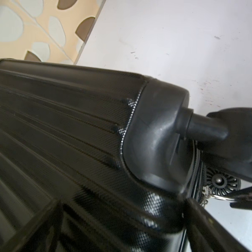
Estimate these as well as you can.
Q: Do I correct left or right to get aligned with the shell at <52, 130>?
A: That's left.
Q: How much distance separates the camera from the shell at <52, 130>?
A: Roughly 5 inches.
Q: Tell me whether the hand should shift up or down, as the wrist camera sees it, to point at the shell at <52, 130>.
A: Shift up, then it points at the shell at <52, 130>.
